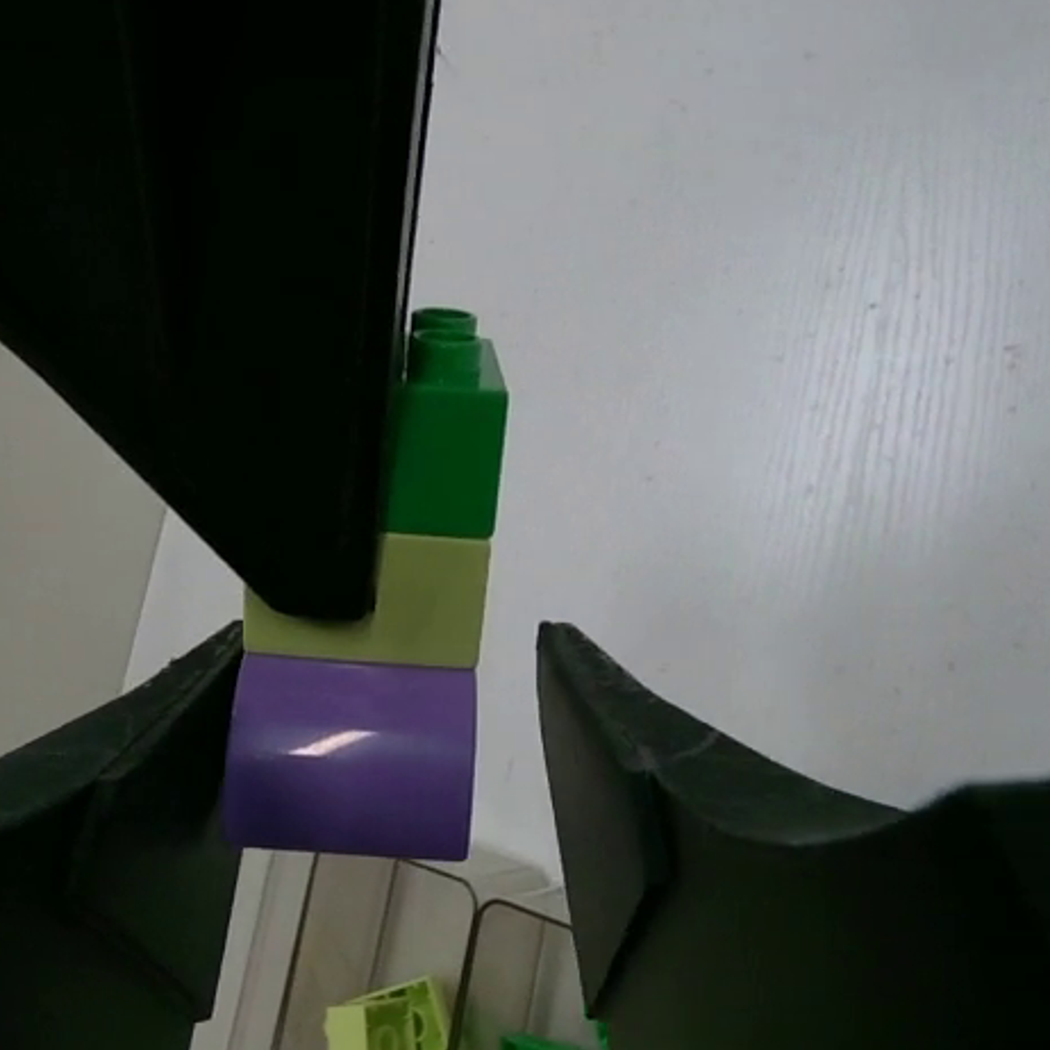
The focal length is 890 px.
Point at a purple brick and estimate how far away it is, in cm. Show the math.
Position in the image: (351, 757)
Edges: (229, 749), (474, 766)
Apparent size = sqrt((474 - 229)^2 + (766 - 749)^2) = 246 px
Real size ≈ 3.1 cm
Distance = focal length * real size / apparent size = 890 * 3.1 / 246 = 11.2 cm
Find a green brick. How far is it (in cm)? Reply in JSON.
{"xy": [453, 396], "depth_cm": 10.6}
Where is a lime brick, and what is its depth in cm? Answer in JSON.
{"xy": [428, 621], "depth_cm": 11.6}
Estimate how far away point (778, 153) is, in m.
0.378
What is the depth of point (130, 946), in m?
0.091
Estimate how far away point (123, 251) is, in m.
0.083
